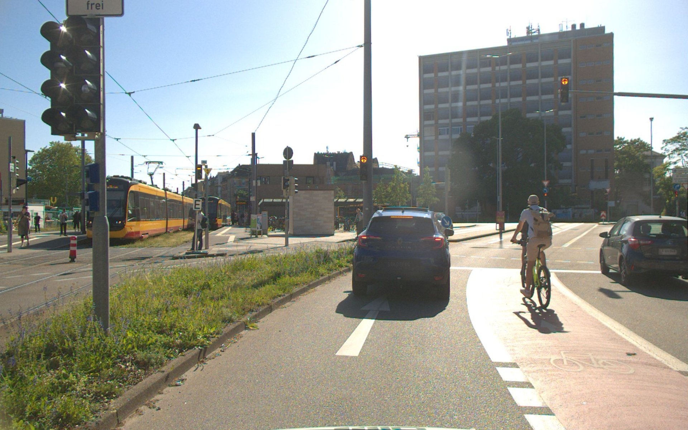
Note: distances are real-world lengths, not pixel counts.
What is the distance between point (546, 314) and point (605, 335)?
1644mm

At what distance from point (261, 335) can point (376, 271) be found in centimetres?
340

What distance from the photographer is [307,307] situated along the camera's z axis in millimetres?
9218

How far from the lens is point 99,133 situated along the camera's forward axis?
5.66 m

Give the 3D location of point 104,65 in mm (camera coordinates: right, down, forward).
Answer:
(-2457, -1402, 5806)

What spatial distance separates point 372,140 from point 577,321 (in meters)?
12.2

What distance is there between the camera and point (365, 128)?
64.5ft

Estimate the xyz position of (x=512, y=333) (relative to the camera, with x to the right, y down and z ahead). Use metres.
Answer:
(2.10, 1.51, 7.48)

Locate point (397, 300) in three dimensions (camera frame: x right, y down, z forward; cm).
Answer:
(85, 149, 1014)

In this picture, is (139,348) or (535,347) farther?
(535,347)

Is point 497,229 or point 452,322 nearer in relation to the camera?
point 452,322

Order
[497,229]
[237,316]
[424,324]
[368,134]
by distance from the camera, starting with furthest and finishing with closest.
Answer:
[497,229]
[368,134]
[424,324]
[237,316]

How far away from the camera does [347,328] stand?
7711 millimetres

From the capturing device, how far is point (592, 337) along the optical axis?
7.35m

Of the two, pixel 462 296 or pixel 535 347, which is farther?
pixel 462 296

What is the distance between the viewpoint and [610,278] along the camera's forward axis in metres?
14.0

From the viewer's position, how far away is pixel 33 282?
535 inches

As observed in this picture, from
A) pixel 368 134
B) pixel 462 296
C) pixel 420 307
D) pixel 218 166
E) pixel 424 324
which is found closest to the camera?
pixel 424 324

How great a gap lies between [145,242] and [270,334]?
88.1ft

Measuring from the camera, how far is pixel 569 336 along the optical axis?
7420 mm

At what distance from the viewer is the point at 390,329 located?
7.62 meters

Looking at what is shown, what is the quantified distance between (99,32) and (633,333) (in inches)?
284

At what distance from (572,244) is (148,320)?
23941 mm
